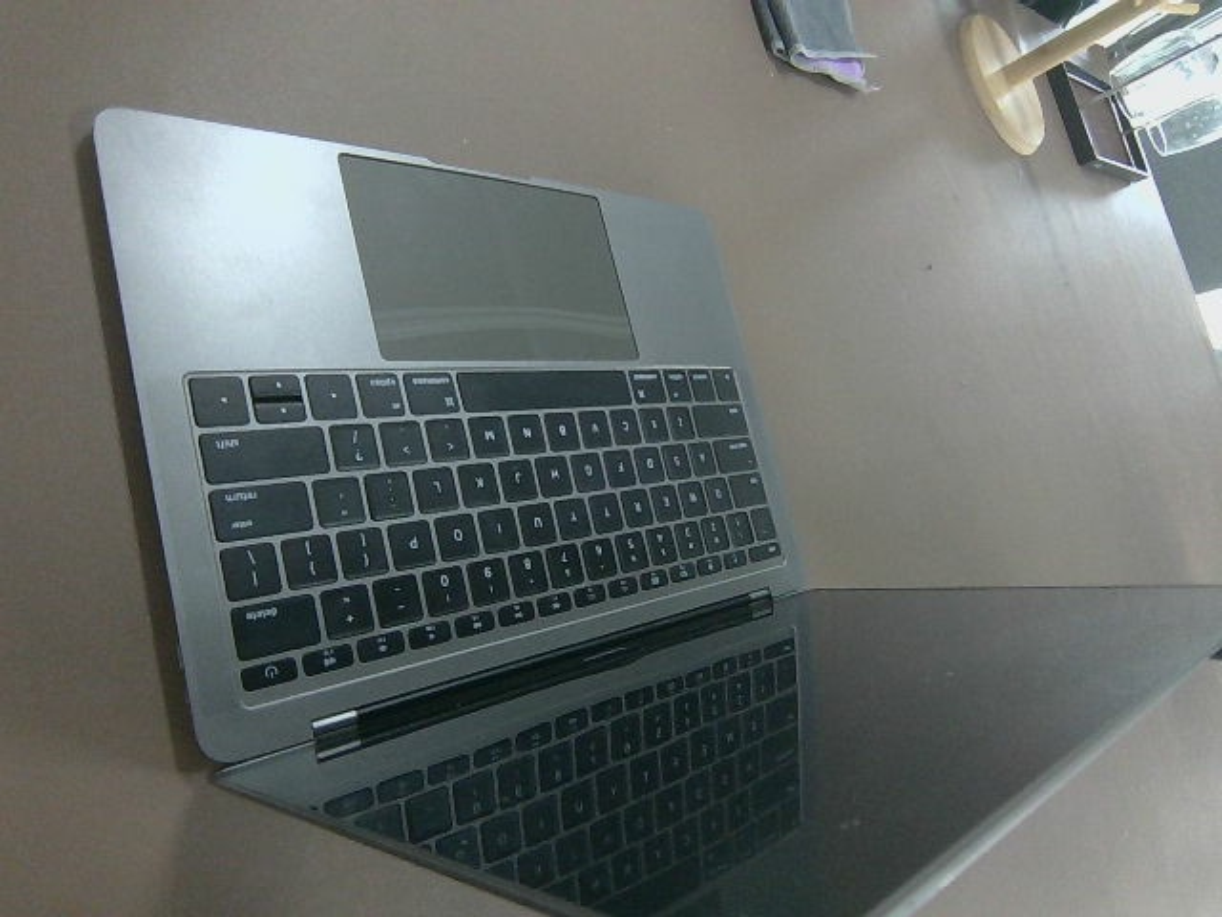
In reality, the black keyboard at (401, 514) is 10.1 cm wide.
